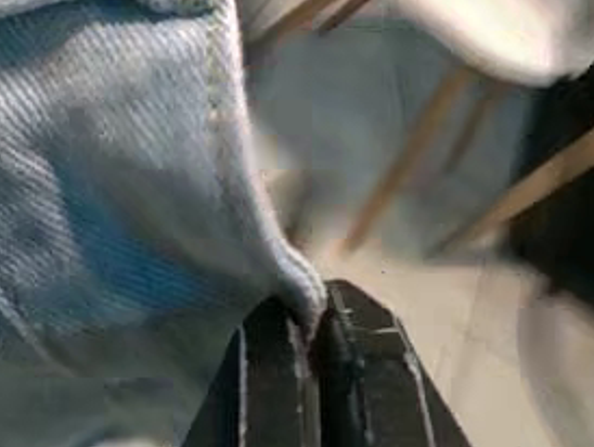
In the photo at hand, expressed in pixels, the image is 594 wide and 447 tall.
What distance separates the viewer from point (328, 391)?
0.292ft

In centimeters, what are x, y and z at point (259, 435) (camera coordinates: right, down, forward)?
(-0.4, 1.9, 7.7)

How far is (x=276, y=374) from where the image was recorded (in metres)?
0.086

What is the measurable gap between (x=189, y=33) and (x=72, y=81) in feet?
0.048

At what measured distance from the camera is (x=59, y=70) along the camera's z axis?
0.322ft

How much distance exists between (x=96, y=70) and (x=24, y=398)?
5.9 cm

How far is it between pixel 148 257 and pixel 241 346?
0.066 feet

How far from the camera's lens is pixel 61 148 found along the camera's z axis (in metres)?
0.102

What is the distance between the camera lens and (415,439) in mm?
78

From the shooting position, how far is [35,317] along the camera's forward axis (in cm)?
10.6

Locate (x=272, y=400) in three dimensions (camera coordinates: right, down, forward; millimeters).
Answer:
(-3, 17, 82)

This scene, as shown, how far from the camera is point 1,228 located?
105 mm

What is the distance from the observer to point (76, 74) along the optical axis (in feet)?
0.319

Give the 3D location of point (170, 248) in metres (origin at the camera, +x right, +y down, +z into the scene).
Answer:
(-0.015, 0.003, 0.102)

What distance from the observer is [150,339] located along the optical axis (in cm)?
10.6

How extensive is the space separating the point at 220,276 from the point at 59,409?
47 mm
